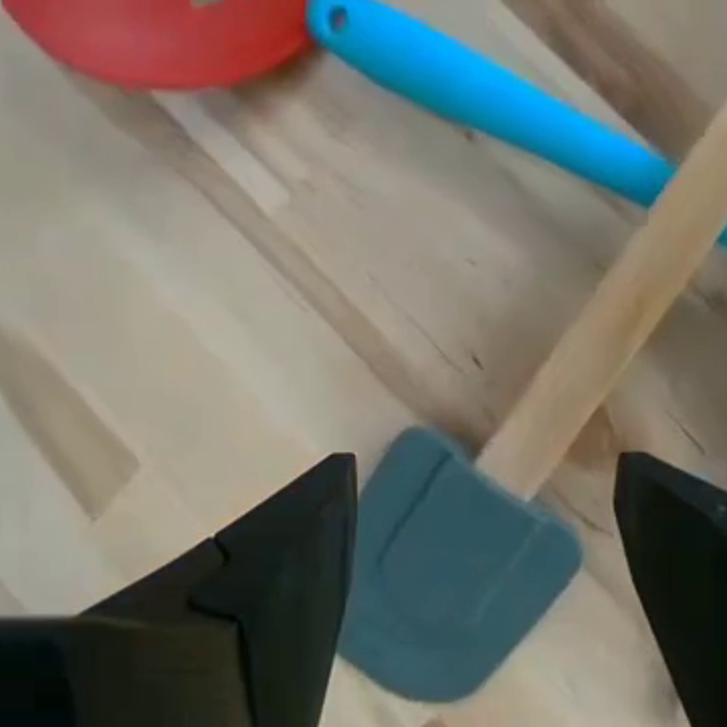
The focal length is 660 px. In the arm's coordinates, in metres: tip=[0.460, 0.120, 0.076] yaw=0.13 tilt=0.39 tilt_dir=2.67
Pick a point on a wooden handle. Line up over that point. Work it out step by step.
Wooden handle: at (590, 364)
Where the gripper would land: (553, 407)
Offset right in the image ≈ 0.009 m
Offset up in the image ≈ 0.011 m
Image right, in the arm's axes = (cos(yaw), sin(yaw)) = (cos(0.13), sin(0.13)) = (0.992, 0.130)
Image up, in the arm's axes = (-sin(yaw), cos(yaw)) = (-0.130, 0.992)
Move = offset right × image right + offset up × image up = 0.009 × (0.992, 0.130) + 0.011 × (-0.130, 0.992) = (0.007, 0.012) m
Goal = tip + move = (0.460, 0.120) + (0.007, 0.012) = (0.467, 0.132) m
Length of the move = √(0.007² + 0.012²) = 0.014 m
Lined up before the move (within 0.02 m)? 0.014 < 0.02, so yes
